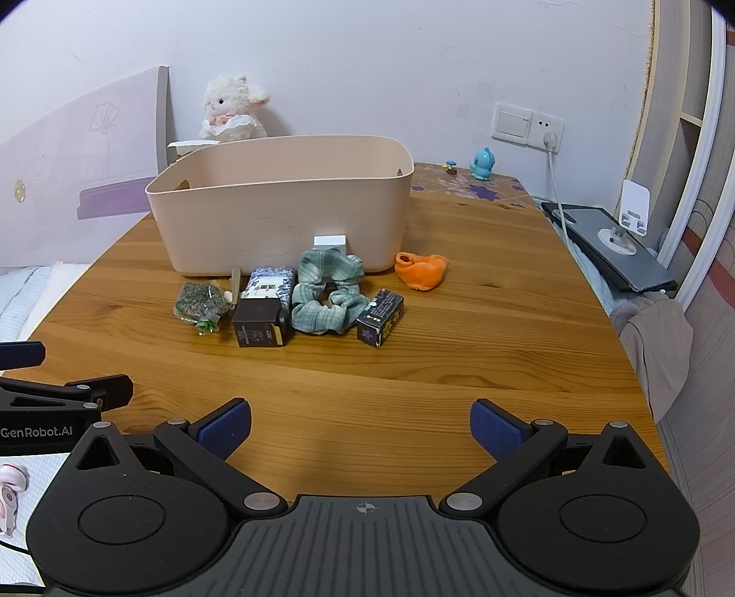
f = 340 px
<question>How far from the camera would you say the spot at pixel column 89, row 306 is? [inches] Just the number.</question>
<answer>13.5</answer>
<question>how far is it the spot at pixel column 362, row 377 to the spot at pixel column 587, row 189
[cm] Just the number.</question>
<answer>82.4</answer>
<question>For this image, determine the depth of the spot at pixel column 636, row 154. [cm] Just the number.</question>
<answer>59.6</answer>
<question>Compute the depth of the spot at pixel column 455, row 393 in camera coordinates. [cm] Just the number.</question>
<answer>27.6</answer>
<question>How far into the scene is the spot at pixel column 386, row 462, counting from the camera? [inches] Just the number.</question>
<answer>9.0</answer>
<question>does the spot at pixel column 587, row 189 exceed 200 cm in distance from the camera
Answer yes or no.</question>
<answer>No.</answer>
